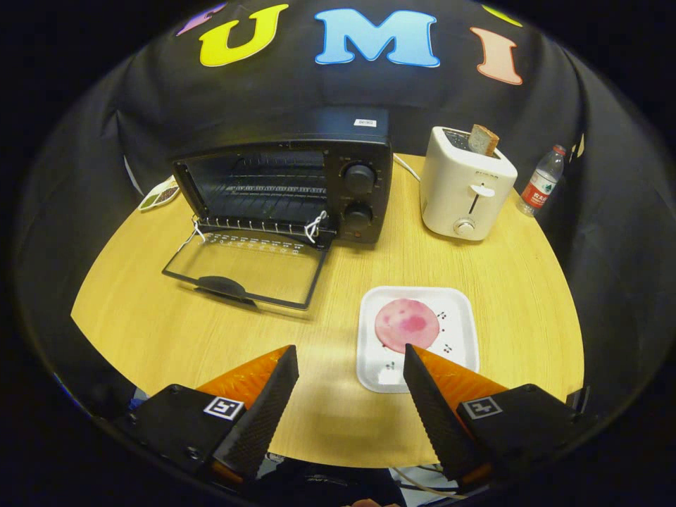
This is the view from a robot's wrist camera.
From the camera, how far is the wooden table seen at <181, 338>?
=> About 25.8 cm.
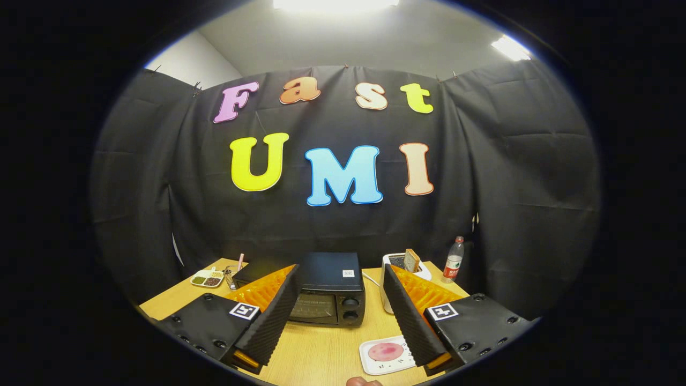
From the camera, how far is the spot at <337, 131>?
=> About 75.5 cm.
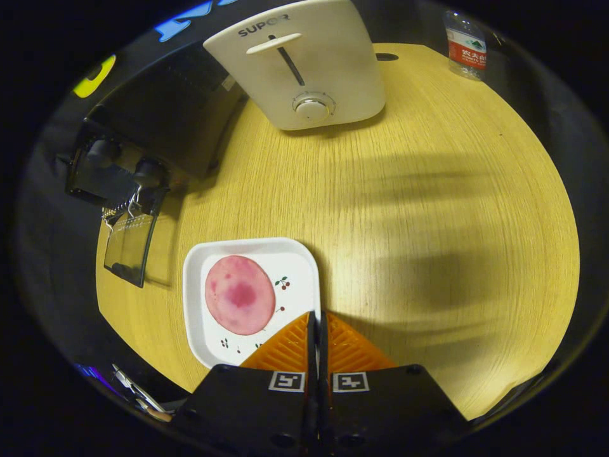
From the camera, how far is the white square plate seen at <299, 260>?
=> About 16.3 cm.
